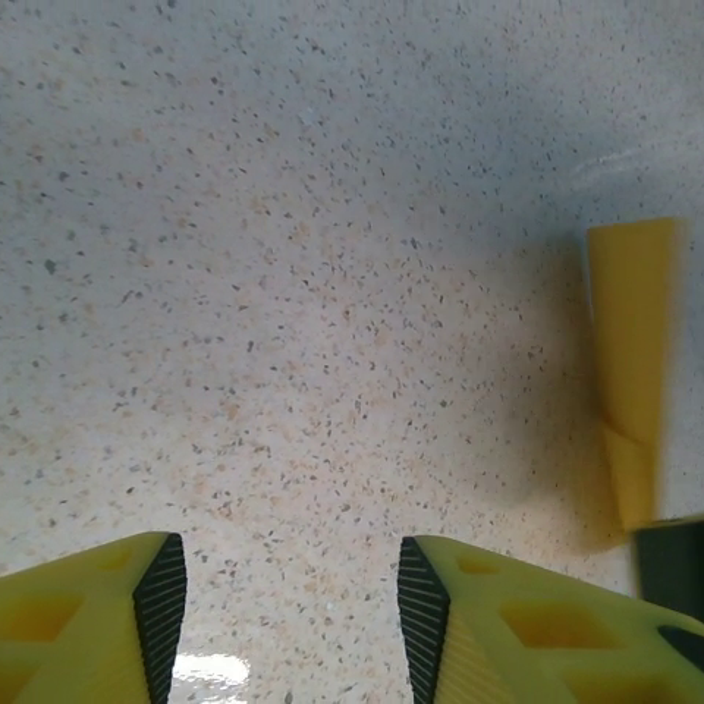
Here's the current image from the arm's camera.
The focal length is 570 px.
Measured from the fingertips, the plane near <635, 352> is 27 cm away.
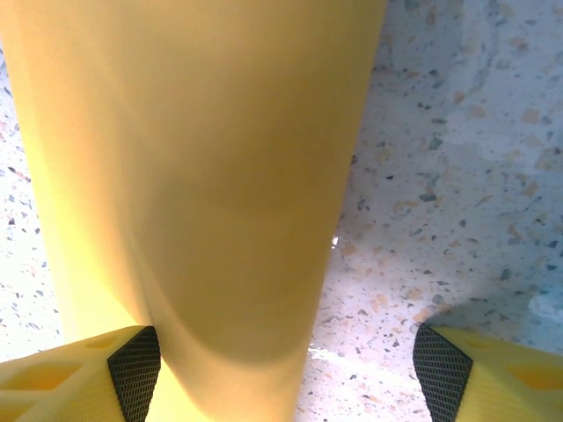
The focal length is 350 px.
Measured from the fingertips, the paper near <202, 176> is 5 cm away.
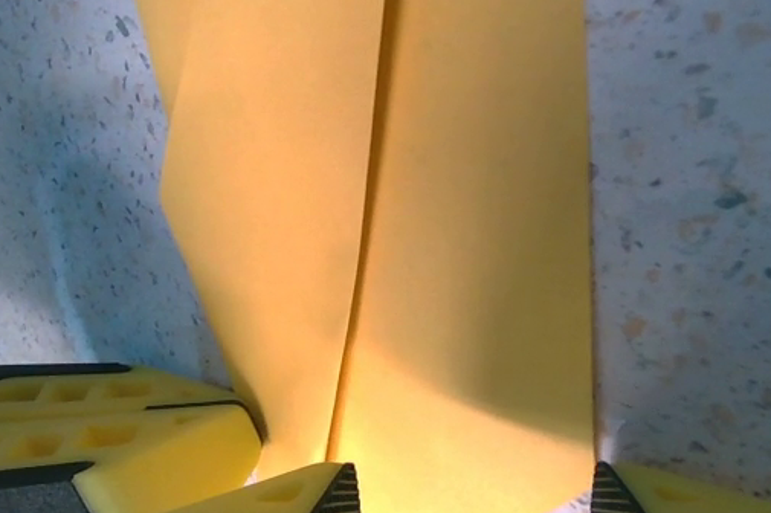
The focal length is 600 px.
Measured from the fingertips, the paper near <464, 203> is 5 cm away.
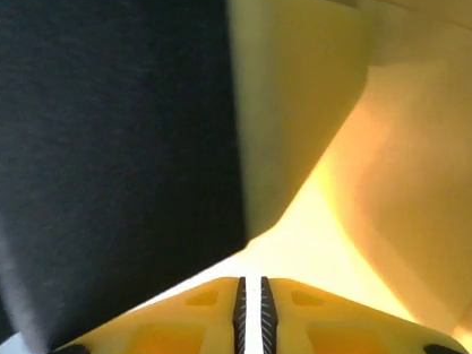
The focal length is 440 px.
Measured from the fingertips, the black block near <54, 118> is 6 cm away.
